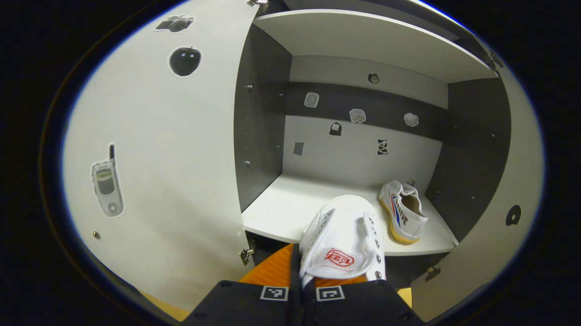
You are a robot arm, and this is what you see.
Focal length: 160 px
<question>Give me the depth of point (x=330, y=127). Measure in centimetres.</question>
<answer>42.7 centimetres.</answer>
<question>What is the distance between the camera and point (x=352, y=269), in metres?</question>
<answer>0.082 metres.</answer>
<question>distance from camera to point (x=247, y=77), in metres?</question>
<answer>0.228 metres.</answer>
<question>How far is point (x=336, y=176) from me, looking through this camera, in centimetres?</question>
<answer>47.4 centimetres.</answer>
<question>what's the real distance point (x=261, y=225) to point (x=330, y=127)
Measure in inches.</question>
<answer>13.0 inches.</answer>
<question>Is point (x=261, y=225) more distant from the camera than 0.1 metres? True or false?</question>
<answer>True.</answer>
